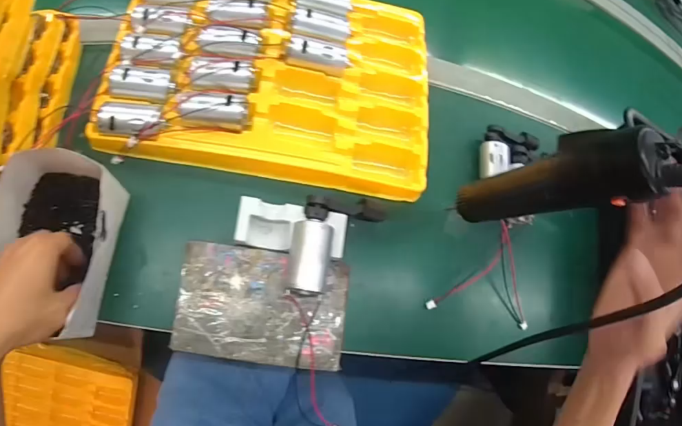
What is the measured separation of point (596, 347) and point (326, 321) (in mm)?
232

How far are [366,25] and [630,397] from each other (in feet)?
1.648

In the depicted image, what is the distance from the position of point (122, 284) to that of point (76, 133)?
157 mm

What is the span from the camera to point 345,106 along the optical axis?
41.8 cm

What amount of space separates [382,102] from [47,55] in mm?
340

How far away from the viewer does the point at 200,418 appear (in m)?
0.401

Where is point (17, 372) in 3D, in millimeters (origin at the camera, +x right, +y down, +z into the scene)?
(-613, 292, 590)

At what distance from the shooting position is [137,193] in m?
0.358

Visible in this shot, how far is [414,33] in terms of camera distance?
1.509 ft

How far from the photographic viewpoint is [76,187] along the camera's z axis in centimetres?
33.8

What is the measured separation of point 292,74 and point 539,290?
37.6 centimetres

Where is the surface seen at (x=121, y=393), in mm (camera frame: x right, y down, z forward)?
(-409, 338, 667)

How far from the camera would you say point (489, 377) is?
117.3cm

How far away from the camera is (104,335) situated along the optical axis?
2.514ft

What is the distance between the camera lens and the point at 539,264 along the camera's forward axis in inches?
18.56

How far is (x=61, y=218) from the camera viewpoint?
1.070ft

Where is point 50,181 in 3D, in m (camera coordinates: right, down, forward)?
(-0.263, -0.039, 0.324)
